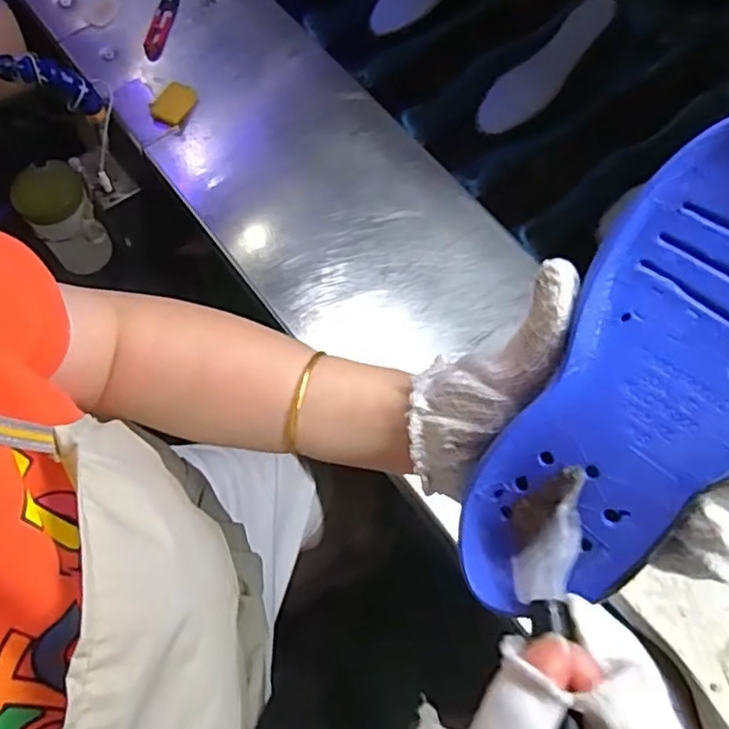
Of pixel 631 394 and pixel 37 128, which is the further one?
pixel 37 128

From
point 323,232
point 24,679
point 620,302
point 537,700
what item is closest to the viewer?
point 24,679

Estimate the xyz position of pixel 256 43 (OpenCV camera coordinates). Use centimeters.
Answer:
(-12.5, -37.1, 71.7)

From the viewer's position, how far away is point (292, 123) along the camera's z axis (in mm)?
684

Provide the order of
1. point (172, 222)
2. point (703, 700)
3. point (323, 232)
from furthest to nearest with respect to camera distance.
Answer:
point (172, 222) > point (323, 232) > point (703, 700)

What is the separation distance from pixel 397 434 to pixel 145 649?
0.553ft

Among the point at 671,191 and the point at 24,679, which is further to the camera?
the point at 671,191

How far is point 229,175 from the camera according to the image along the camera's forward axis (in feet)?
2.202

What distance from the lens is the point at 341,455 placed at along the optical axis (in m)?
0.374

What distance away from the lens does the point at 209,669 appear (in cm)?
27.9

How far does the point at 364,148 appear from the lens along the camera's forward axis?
0.682 metres

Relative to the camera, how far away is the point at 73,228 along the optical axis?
705 mm

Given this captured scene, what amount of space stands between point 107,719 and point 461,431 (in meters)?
0.190

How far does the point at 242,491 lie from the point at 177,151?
0.360 m

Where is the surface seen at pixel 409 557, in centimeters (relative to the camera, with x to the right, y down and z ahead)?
(7.2, 33.6, 122.0)

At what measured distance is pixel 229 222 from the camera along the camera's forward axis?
651 mm

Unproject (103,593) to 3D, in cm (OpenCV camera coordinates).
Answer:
(-8.7, 7.5, 21.9)

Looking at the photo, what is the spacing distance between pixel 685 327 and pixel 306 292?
395 mm

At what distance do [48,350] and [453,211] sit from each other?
47.4 cm

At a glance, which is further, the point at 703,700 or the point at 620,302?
the point at 703,700

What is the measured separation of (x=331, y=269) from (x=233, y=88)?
0.251 m

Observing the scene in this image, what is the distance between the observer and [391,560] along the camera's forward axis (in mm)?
1214

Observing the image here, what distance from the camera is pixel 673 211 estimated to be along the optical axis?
0.269m
